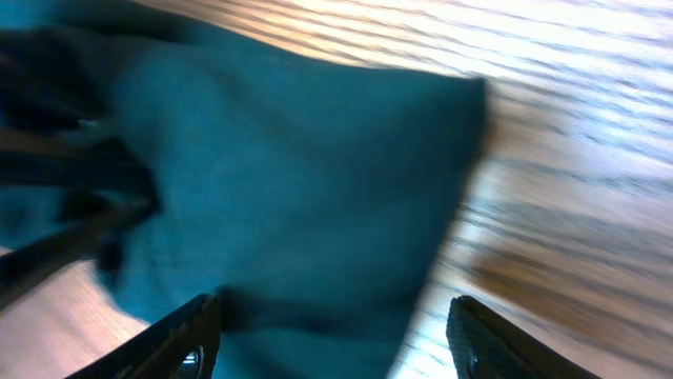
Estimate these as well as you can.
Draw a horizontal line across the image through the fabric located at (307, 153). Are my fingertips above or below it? In the image, the fingertips are below the fabric located at (307, 153).
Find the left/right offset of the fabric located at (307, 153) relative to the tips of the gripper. My estimate is 1.0 cm left.
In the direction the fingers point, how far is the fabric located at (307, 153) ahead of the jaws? 4.6 cm from the fingertips.
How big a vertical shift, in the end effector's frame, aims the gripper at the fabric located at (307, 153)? A correction of 3.1 cm up.
